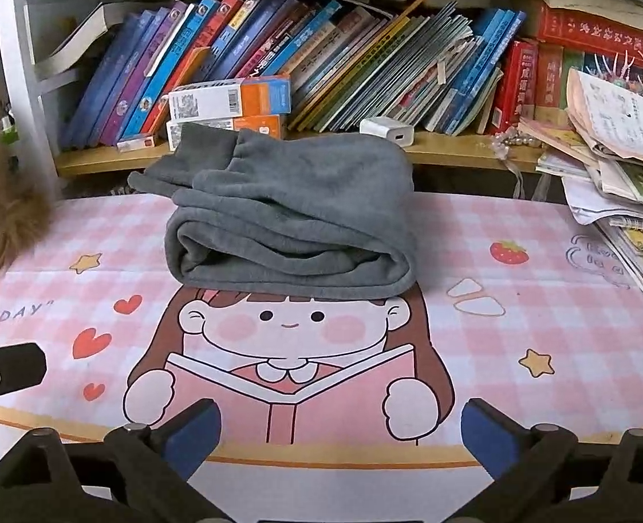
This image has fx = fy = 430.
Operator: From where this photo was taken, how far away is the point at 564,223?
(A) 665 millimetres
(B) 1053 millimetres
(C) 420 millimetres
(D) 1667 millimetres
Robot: (C)
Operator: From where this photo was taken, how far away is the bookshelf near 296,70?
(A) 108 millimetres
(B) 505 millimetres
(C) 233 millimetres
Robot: (B)
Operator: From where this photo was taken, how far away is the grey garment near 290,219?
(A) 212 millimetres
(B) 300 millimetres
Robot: (B)
